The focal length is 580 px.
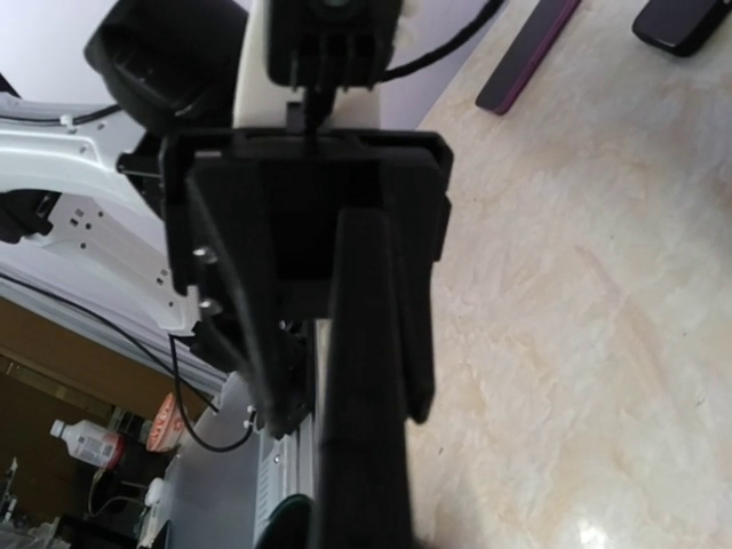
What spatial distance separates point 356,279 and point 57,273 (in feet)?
2.852

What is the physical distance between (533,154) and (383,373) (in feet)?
1.336

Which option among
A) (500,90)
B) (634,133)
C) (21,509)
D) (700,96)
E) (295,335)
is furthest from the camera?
(21,509)

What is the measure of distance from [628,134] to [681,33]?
0.242 ft

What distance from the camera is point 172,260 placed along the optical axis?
0.675 ft

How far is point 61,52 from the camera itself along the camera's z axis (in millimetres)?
687

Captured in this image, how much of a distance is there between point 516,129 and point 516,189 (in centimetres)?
7.6

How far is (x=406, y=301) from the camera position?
15.2cm

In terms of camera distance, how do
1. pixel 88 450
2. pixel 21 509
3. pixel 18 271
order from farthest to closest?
pixel 21 509, pixel 88 450, pixel 18 271

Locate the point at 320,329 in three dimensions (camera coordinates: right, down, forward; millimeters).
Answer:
(-47, 65, 682)

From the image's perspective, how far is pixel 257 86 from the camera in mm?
222

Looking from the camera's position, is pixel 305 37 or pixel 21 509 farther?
pixel 21 509

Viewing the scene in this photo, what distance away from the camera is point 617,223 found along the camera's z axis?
13.01 inches

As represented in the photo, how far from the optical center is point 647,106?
0.349 metres

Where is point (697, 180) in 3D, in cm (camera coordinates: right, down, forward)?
(18.2, -5.1, 28.8)

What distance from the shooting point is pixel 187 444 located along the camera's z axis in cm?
100.2

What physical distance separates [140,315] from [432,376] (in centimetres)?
83.1

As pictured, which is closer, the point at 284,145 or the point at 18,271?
the point at 284,145

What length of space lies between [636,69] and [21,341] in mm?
1813

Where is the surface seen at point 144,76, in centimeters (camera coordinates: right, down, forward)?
(-9.1, -8.4, 23.0)

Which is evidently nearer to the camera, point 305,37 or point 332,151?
point 305,37

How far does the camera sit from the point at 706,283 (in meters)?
0.255

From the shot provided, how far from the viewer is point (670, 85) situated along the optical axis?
13.29 inches
